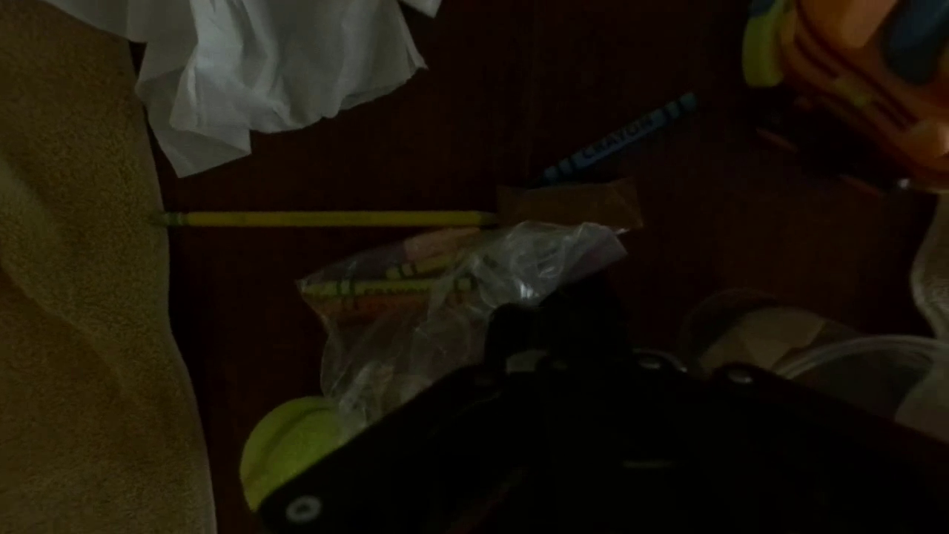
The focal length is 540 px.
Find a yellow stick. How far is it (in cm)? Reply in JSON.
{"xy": [326, 219], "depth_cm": 26.9}
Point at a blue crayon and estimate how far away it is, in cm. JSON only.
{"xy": [620, 136], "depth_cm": 24.6}
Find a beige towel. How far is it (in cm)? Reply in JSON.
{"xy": [81, 312], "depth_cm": 26.4}
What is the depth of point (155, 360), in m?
0.279
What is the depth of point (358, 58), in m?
0.235
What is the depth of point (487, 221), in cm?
26.1
